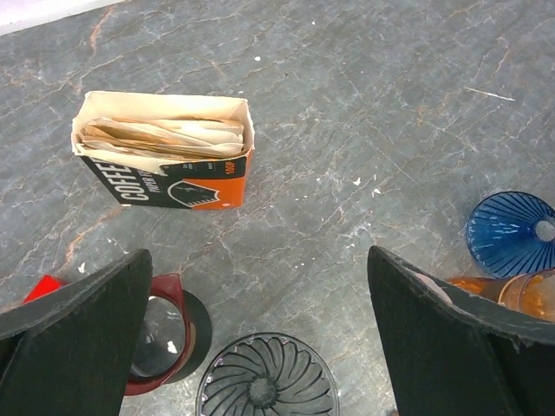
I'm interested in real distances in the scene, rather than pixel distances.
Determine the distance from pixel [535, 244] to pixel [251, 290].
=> Approximately 12.2 inches.
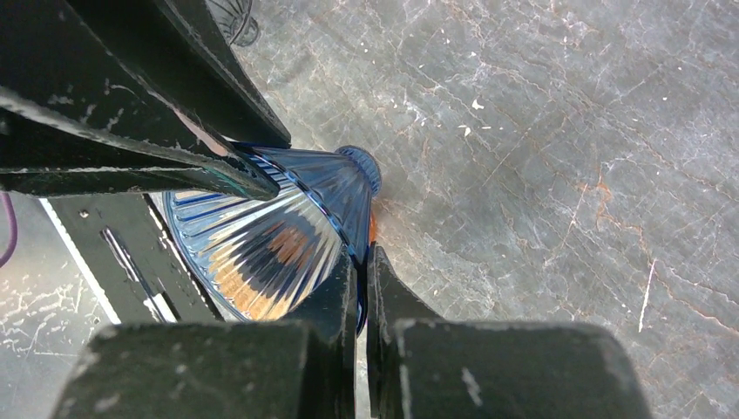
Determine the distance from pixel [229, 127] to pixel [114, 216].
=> Approximately 15.5 inches.
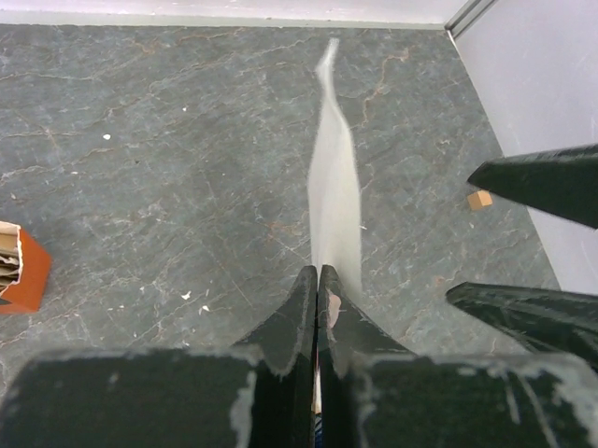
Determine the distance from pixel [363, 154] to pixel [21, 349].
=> Approximately 18.5 inches.
